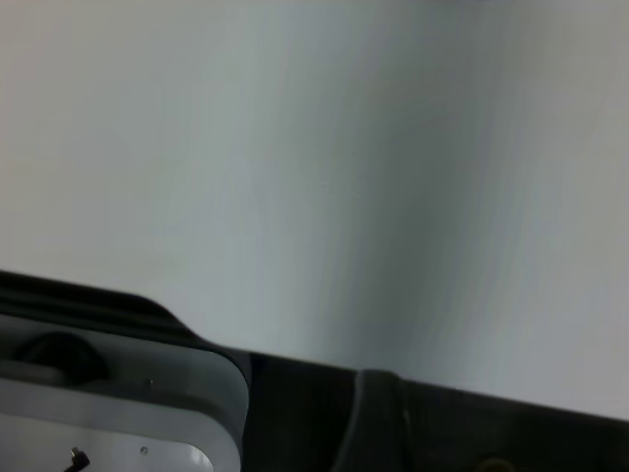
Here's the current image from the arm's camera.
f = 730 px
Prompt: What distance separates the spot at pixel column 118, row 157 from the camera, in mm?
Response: Around 452 millimeters.

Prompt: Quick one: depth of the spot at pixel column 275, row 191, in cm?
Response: Around 46.2 centimeters.

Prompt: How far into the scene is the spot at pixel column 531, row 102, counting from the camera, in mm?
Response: Around 458 millimeters.

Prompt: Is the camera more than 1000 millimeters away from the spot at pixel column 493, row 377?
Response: Nope.

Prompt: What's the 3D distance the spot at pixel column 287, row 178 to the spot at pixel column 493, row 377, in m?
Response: Around 0.194 meters.

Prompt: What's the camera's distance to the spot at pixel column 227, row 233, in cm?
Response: Around 46.6 centimeters.

